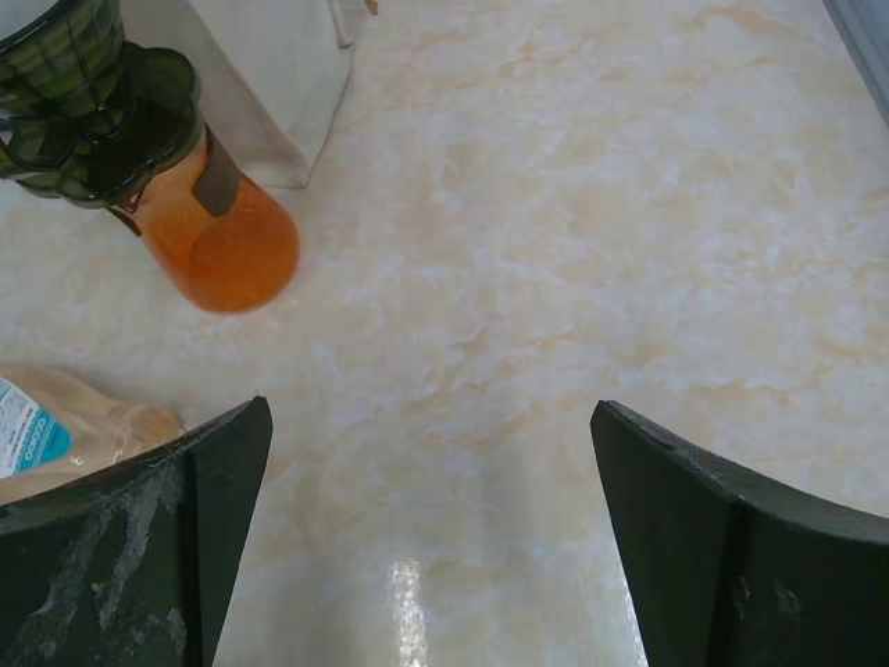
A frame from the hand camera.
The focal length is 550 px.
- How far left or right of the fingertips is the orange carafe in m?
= left: 0.123
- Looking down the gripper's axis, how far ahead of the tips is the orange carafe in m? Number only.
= 0.166
